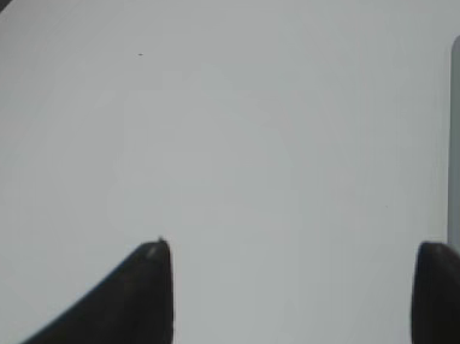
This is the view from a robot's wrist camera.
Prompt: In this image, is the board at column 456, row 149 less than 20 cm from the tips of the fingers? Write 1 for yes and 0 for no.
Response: 0

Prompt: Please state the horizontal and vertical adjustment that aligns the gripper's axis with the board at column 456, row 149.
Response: right 12.7 cm, down 9.6 cm

